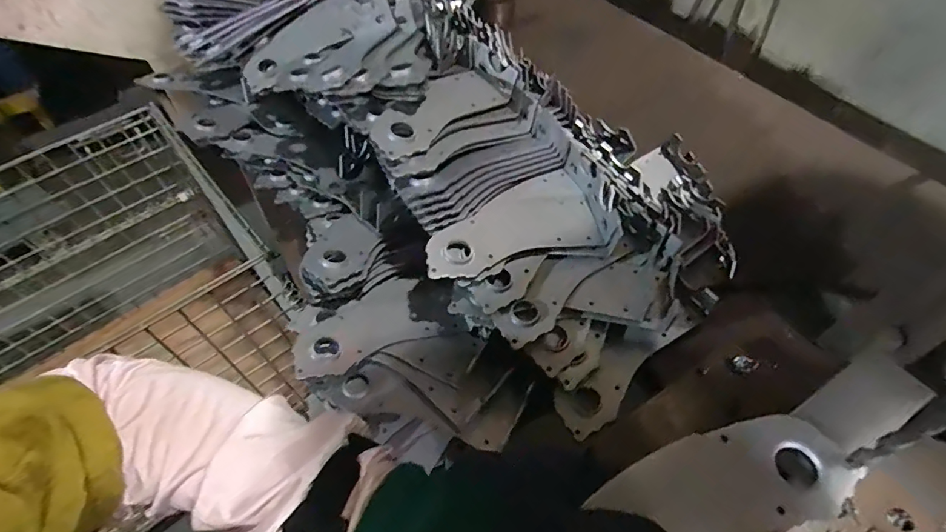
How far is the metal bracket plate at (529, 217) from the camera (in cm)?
45.4
